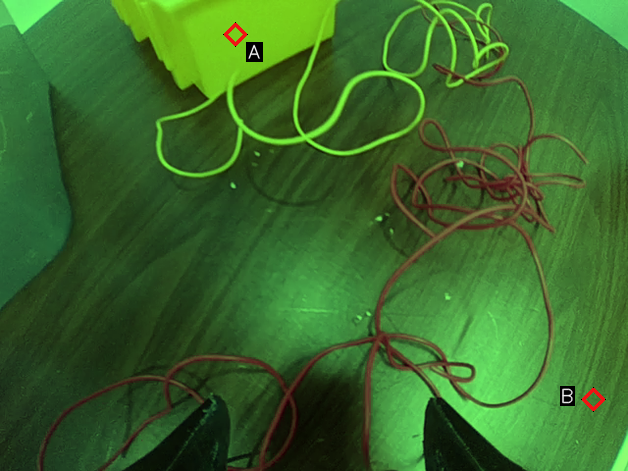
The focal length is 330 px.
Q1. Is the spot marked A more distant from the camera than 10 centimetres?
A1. yep

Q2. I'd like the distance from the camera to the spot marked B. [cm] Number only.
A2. 12.6

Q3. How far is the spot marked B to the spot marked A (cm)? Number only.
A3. 28.0

